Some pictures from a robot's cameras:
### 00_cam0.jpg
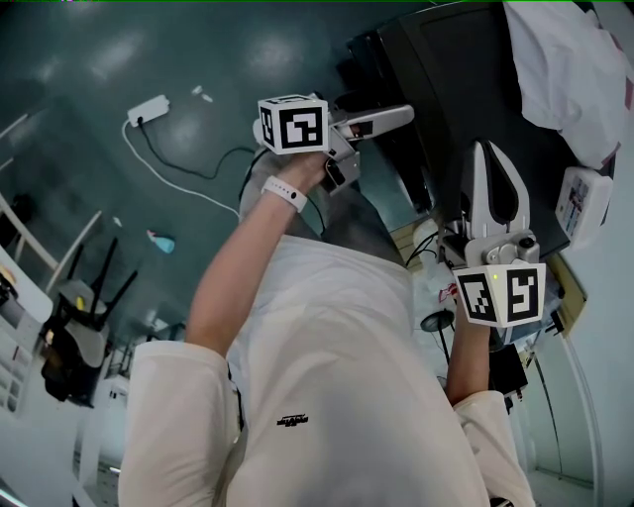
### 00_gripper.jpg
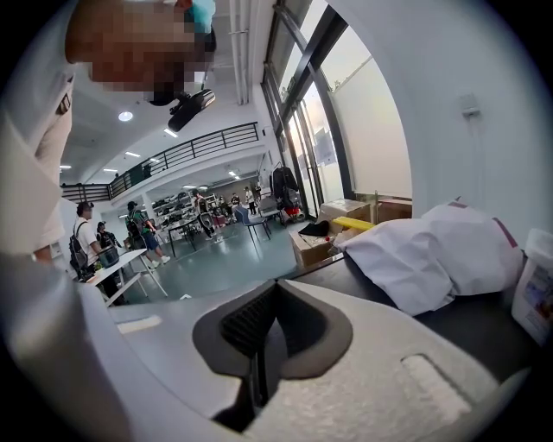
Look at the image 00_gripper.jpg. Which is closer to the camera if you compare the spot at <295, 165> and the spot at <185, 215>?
The spot at <295, 165>.
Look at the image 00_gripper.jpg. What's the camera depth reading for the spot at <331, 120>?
1.30 m.
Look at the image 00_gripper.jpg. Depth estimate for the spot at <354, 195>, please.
1.42 m.
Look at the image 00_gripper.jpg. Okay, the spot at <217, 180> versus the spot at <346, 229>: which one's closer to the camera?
The spot at <346, 229>.
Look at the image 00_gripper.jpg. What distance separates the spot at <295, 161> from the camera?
2.78 m.
